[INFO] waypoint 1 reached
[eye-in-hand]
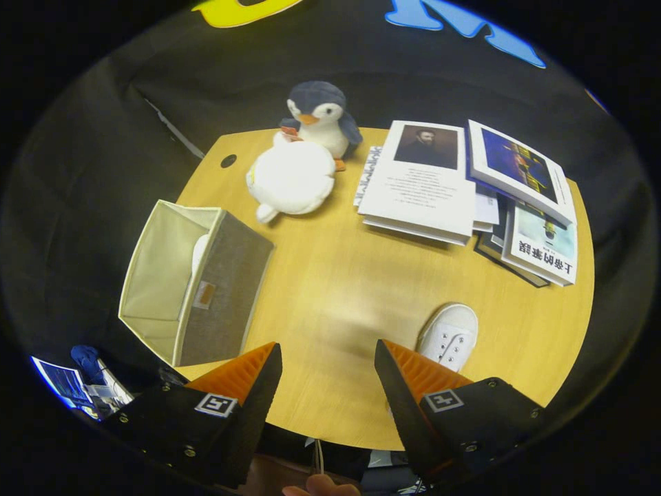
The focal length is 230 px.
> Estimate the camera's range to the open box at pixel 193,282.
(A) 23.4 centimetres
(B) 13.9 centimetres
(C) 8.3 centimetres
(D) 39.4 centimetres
A
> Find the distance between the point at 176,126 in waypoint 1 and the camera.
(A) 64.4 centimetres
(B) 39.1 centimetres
A
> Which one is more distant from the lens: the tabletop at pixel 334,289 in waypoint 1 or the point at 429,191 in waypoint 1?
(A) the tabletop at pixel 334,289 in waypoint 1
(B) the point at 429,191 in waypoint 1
A
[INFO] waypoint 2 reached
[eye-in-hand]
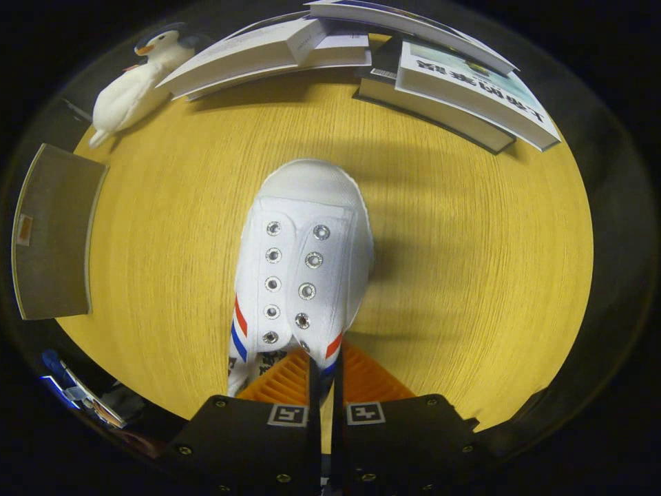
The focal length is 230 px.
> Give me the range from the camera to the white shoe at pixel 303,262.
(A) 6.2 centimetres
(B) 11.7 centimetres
B
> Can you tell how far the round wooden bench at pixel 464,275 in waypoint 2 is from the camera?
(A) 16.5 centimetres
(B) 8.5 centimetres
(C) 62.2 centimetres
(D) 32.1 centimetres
A
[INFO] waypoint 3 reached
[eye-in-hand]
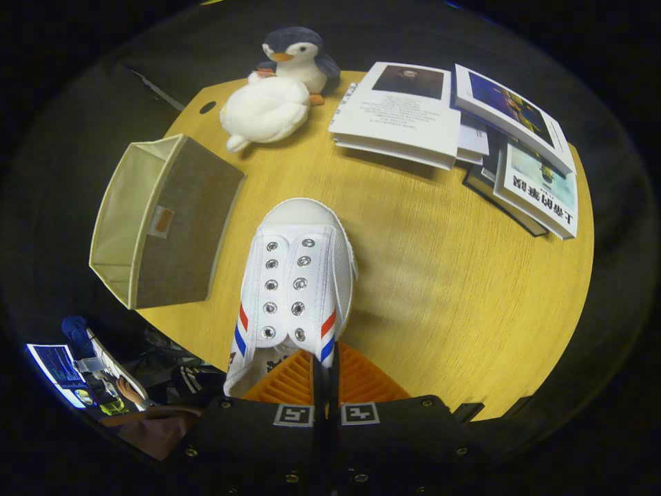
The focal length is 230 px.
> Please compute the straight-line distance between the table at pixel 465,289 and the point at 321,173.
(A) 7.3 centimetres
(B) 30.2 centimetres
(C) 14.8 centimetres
B
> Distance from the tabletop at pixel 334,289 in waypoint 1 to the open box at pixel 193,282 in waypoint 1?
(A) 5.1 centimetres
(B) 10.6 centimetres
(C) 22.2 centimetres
C
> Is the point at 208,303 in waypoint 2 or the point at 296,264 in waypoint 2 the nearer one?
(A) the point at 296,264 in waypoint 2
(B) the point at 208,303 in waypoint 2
A
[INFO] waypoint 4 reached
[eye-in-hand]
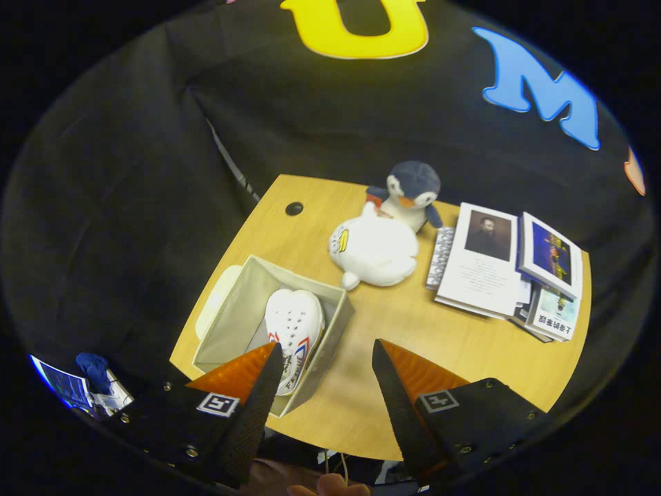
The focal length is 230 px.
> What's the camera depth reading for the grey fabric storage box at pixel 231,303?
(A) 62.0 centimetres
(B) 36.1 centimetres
B
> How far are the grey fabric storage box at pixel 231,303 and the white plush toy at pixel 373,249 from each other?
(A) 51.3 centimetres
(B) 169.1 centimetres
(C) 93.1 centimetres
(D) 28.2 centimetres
D
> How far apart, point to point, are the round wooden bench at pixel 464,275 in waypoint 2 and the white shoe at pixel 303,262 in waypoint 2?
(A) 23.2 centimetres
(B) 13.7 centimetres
B
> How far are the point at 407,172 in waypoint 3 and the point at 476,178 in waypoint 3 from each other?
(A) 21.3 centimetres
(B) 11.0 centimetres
B
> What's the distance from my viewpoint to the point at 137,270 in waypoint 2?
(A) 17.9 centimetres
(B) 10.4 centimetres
A
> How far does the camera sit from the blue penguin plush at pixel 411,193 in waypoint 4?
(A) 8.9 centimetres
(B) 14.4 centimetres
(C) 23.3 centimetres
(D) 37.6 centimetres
D
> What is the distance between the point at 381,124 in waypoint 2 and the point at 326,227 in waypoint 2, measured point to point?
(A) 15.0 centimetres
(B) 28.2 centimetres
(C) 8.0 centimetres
A
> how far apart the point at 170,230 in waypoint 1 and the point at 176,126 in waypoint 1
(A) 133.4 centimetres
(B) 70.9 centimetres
B
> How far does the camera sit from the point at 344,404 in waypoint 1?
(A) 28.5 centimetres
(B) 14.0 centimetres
A
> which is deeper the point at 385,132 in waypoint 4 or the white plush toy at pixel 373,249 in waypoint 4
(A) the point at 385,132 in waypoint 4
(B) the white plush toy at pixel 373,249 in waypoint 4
A
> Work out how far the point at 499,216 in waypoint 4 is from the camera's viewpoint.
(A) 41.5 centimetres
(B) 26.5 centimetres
A
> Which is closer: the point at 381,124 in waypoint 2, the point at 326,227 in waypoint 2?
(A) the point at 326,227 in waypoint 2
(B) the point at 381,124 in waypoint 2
A
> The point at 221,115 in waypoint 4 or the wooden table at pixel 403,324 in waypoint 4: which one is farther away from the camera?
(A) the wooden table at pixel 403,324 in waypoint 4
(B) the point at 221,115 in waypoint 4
B
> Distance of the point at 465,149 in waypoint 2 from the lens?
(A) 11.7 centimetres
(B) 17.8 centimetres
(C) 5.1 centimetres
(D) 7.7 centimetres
B
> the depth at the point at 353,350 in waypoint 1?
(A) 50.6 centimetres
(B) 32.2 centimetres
B
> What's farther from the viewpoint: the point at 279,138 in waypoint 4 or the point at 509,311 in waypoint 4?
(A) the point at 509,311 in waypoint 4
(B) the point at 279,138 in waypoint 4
B
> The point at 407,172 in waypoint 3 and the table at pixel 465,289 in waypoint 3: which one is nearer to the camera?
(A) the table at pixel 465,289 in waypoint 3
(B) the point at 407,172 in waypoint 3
A
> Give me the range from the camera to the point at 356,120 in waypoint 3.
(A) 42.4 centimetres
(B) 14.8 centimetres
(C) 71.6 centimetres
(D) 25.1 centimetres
D
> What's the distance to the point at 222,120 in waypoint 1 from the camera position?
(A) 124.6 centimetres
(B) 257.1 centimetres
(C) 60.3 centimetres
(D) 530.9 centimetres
C
